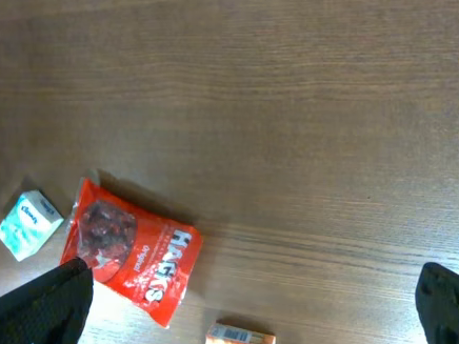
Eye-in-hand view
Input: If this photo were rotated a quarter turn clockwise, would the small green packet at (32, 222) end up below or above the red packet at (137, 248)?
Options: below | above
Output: above
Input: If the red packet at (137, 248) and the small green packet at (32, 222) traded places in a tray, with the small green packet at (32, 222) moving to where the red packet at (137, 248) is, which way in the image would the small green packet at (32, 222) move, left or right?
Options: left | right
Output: right
